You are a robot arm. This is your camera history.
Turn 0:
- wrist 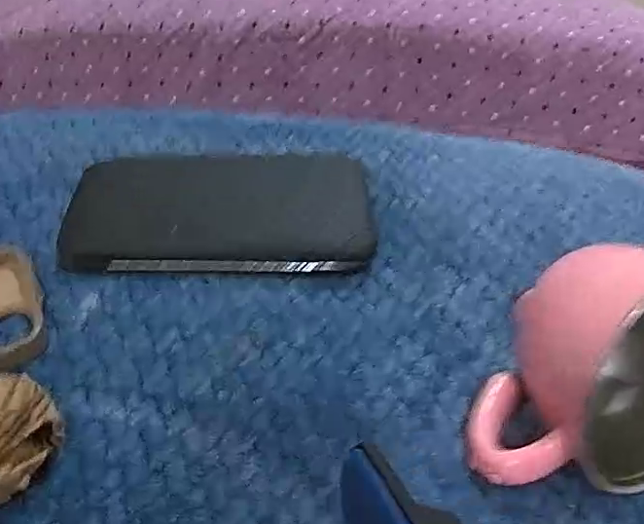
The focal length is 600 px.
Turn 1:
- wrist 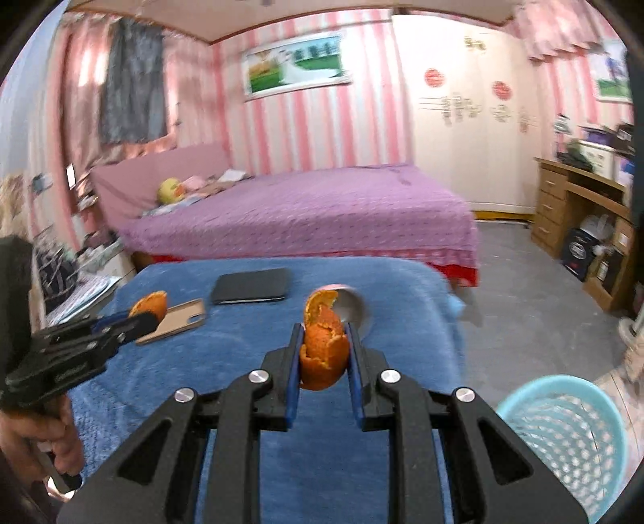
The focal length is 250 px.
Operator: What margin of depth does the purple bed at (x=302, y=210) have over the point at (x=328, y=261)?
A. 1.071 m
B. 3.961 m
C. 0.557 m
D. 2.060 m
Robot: C.
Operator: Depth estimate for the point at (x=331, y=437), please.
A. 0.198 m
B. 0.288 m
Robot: A.
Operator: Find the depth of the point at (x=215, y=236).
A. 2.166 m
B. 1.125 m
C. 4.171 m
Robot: B.
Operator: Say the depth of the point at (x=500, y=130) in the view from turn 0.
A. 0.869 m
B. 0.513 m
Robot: A.
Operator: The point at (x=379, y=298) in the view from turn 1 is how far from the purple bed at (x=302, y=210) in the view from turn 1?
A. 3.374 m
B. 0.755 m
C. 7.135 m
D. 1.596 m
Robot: B.
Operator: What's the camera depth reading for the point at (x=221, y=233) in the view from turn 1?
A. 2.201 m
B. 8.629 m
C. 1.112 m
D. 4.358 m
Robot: C.
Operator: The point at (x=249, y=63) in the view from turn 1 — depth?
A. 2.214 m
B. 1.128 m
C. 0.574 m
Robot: A.
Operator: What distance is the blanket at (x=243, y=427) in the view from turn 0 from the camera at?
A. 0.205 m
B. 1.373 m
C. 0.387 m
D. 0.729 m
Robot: A.
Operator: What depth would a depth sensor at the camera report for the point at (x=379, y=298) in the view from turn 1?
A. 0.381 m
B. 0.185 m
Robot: A.
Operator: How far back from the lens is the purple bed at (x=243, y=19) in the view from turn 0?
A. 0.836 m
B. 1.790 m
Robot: A.
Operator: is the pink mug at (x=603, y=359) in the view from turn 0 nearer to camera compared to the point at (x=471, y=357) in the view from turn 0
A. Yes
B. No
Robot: A.
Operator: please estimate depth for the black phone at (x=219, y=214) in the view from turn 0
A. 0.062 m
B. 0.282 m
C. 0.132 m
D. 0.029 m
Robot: B.
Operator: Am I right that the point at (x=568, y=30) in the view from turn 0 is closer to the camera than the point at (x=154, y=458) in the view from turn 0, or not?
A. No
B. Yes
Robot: A.
